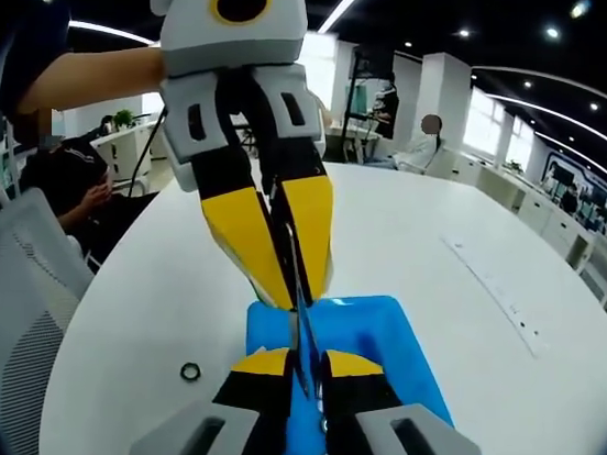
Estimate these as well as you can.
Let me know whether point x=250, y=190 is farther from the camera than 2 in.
yes
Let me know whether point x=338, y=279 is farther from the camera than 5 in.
yes
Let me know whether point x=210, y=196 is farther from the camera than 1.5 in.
yes
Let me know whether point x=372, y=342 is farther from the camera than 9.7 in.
no
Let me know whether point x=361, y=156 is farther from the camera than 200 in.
no
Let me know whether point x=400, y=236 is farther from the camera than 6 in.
yes
